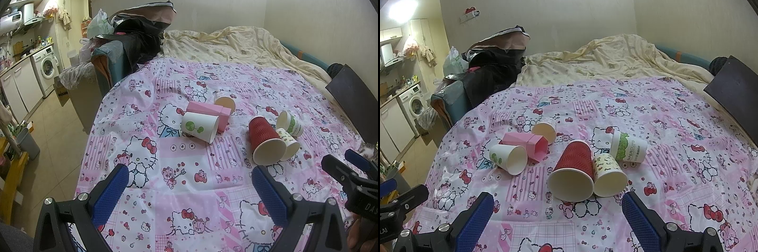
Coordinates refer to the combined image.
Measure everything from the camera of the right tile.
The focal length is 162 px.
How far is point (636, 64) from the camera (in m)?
1.019
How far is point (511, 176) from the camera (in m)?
0.377
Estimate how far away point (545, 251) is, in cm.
22.7
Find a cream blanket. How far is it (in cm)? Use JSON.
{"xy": [611, 60], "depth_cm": 112.5}
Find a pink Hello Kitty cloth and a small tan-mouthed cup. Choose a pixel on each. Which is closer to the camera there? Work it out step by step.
Pink Hello Kitty cloth: at (564, 249), depth ≈ 22.8 cm
Small tan-mouthed cup: at (544, 131), depth ≈ 43.2 cm
Compare the depths: 22.8 < 43.2
Closer: pink Hello Kitty cloth
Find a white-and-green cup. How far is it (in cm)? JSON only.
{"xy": [629, 148], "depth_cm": 31.9}
